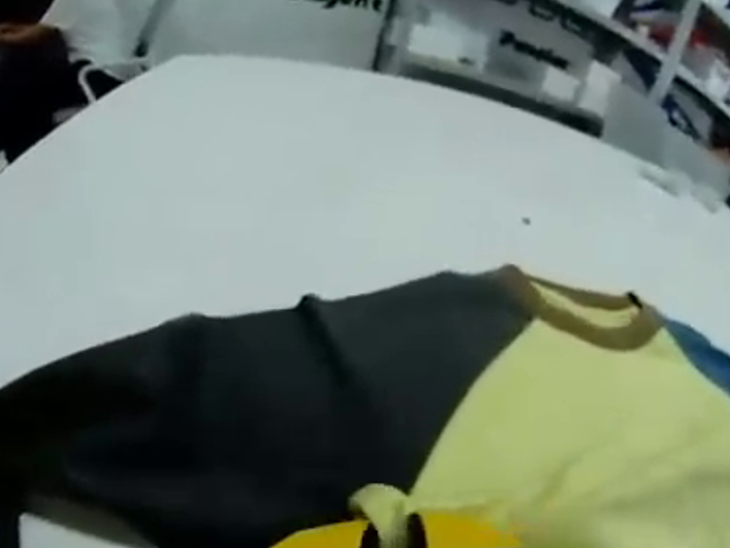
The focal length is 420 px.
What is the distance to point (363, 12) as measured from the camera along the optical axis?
206.1 centimetres

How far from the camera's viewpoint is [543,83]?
192.8 centimetres

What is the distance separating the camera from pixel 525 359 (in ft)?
0.655

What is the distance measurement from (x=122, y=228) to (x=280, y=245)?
10.5 centimetres

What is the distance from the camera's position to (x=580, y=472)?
0.147 metres

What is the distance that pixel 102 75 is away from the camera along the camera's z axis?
1.263 m

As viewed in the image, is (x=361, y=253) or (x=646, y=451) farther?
(x=361, y=253)

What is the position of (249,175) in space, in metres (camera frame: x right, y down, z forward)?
(-0.090, -0.078, 0.310)

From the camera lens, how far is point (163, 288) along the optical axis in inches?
7.72

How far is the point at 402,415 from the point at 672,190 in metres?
0.922

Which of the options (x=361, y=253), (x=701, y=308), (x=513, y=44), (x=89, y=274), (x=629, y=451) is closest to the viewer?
(x=629, y=451)

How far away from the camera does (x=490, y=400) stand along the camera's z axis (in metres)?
0.174

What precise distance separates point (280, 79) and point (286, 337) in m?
0.557

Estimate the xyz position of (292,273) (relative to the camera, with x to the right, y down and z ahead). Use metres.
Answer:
(-0.040, -0.001, 0.226)

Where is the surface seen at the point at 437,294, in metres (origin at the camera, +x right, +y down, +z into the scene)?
(0.040, 0.011, 0.226)

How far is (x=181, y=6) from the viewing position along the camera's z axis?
5.900 ft

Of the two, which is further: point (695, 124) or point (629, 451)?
point (695, 124)

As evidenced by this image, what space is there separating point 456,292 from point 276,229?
11.6 centimetres

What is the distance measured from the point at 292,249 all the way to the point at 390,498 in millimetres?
159

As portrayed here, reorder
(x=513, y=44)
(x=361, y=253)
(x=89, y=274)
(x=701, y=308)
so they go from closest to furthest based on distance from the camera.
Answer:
(x=89, y=274) → (x=361, y=253) → (x=701, y=308) → (x=513, y=44)

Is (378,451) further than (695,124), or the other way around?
(695,124)

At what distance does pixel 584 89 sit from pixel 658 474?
232.3 centimetres

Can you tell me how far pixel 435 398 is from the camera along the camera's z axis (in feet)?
0.555
